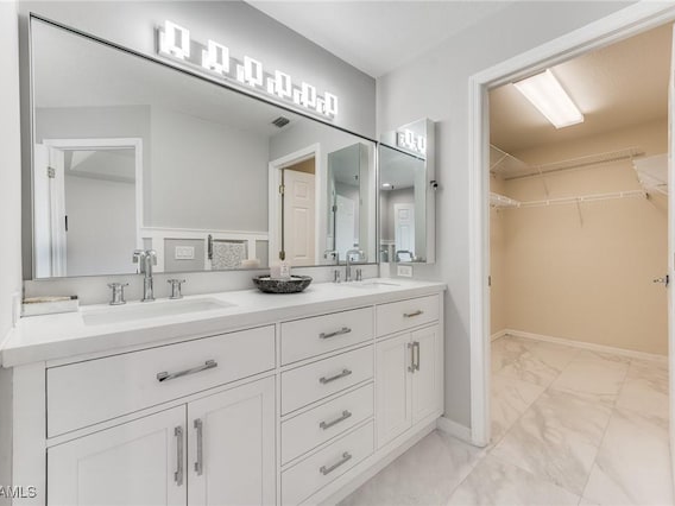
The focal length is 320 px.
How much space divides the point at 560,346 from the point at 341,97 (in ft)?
12.0

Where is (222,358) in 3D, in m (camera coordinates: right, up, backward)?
(-0.38, -0.35, -1.05)

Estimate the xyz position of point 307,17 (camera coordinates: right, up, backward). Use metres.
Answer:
(-0.18, 1.38, -1.87)

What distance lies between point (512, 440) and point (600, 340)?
96.5 inches

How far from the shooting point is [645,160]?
2.53 meters

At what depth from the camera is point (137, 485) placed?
2.94ft

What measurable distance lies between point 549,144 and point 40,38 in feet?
14.7

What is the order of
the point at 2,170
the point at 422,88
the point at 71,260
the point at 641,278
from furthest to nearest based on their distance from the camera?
the point at 641,278 → the point at 422,88 → the point at 71,260 → the point at 2,170

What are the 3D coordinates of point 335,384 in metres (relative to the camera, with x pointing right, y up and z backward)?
(-0.01, -0.57, -1.38)

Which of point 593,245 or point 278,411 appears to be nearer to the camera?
point 278,411

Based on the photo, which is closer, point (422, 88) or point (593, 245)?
point (422, 88)

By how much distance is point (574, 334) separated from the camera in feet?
12.1

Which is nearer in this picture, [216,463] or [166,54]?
[216,463]

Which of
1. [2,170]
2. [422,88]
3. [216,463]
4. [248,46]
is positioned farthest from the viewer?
[422,88]

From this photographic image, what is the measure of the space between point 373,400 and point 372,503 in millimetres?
417

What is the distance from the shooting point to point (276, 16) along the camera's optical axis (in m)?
1.86

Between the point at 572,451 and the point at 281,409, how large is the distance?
170 centimetres

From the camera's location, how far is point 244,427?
3.58 feet

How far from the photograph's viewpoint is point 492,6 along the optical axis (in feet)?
5.88

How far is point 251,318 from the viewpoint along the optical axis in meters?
1.11

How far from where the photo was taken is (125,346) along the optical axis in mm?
871

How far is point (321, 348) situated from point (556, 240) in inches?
144

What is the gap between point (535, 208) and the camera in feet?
13.0
